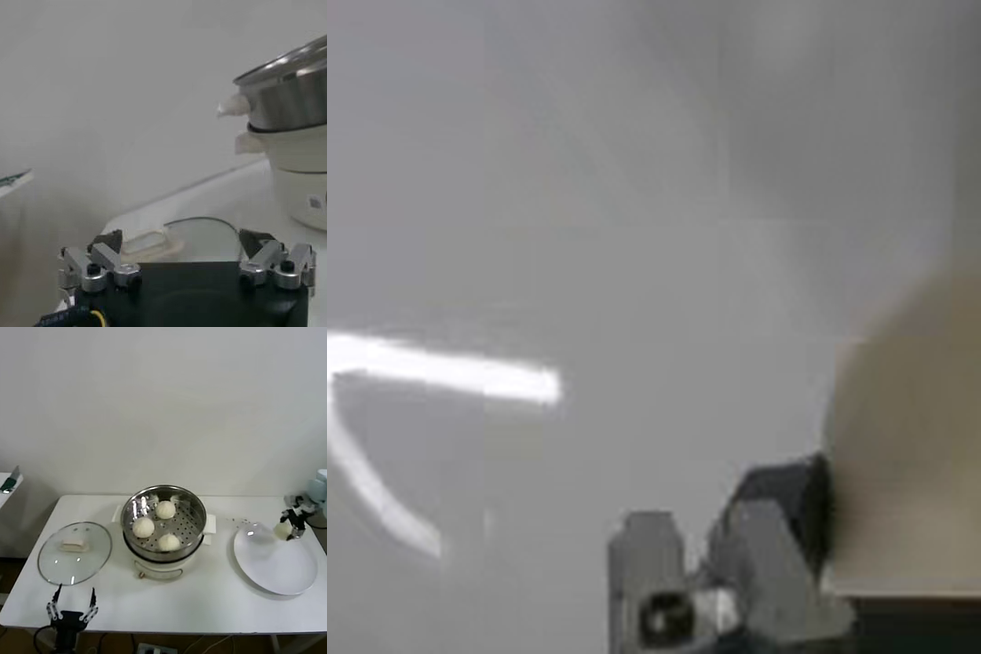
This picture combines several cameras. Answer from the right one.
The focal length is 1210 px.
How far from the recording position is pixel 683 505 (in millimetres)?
305

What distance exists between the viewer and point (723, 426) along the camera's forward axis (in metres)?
0.302

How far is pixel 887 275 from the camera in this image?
11.53 inches

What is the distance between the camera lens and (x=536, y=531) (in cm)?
30.9

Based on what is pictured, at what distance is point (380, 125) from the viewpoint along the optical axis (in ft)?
0.980

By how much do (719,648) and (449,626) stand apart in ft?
0.546

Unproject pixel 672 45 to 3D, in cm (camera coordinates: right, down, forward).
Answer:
(0.4, -6.6, 28.9)

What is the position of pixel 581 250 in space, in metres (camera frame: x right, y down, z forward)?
(-0.016, -0.018, 0.300)

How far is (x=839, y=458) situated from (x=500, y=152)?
0.391 feet

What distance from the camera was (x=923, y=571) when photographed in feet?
0.704

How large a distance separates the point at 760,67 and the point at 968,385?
0.104m

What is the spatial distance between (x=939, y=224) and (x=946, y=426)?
0.084 m

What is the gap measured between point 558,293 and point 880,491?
0.361 ft

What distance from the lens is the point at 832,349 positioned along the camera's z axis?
0.975ft

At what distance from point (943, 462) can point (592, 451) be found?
0.111 metres

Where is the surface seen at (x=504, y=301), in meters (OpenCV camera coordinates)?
(-0.033, -0.007, 0.304)

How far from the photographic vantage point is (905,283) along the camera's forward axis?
293 millimetres

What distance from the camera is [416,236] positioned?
11.93 inches
